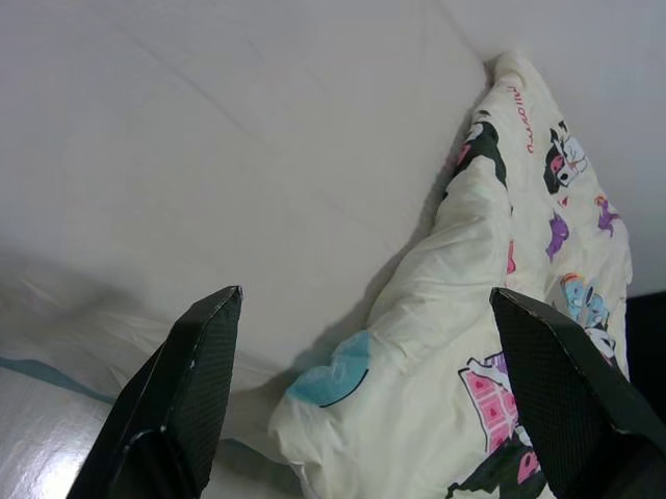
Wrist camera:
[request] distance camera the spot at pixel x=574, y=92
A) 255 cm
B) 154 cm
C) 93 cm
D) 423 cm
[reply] C)
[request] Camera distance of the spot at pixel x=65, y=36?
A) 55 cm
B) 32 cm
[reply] B)
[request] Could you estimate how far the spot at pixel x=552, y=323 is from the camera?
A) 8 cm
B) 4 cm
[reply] A)
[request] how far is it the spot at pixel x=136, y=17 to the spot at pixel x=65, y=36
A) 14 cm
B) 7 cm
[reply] B)
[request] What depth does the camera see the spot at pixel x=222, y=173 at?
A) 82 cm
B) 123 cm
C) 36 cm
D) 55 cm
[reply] C)
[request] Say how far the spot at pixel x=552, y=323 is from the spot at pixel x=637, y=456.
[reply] 3 cm.
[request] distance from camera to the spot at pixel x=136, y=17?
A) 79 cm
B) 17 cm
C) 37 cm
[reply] C)
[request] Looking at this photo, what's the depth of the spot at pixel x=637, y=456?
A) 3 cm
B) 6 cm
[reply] B)
